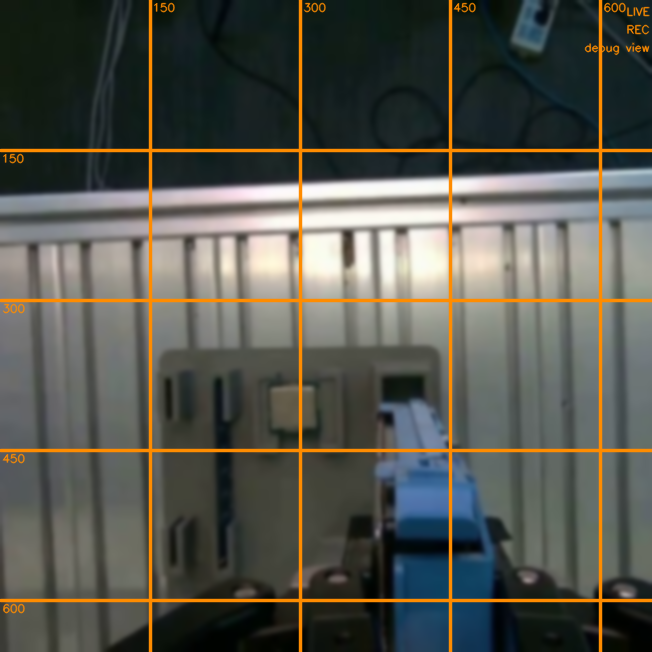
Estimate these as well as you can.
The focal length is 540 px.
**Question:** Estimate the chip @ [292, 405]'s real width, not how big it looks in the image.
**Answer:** 3.4cm

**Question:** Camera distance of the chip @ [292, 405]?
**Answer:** 38.4cm

